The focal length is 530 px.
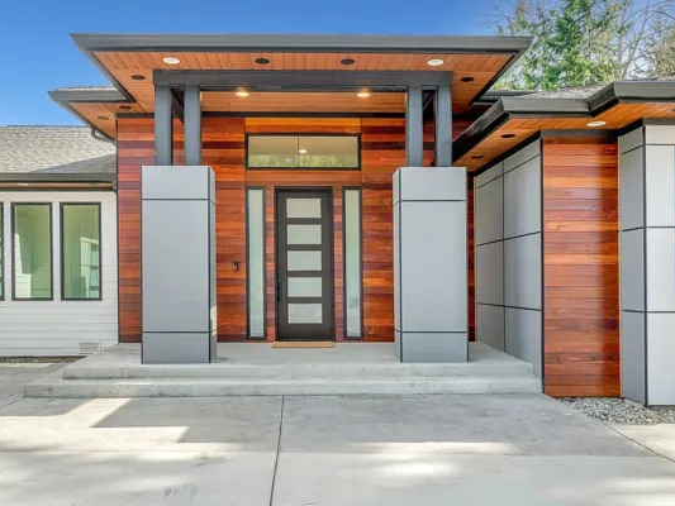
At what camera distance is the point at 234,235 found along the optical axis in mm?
6979

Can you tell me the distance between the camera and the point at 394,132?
283 inches

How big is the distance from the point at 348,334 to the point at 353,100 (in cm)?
306

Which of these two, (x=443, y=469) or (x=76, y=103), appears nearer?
(x=443, y=469)

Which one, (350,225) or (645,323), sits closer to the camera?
(645,323)

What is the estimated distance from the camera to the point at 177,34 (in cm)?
491

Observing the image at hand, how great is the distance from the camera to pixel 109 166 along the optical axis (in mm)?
7989

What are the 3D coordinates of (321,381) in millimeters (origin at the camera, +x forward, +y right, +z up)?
(5201, -167, -1272)

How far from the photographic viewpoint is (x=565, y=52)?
17.9m

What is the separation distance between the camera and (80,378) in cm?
515

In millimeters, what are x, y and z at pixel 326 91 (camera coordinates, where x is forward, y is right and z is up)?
(5892, -133, 1808)

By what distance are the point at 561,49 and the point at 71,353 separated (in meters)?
17.6

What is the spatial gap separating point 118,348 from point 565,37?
17.7 metres

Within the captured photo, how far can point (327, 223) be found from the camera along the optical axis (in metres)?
7.20

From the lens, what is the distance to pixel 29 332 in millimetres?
7881

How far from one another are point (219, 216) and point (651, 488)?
17.9 ft

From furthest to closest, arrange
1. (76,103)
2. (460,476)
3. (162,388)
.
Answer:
(76,103)
(162,388)
(460,476)

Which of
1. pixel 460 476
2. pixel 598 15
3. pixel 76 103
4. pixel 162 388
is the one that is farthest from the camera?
pixel 598 15

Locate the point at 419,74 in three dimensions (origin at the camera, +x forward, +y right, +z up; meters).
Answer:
(5.72, 0.88, 1.93)

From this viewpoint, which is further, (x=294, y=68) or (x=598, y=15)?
(x=598, y=15)

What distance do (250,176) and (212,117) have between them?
943mm

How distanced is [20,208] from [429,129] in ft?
20.6

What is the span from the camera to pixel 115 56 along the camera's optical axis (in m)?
5.02
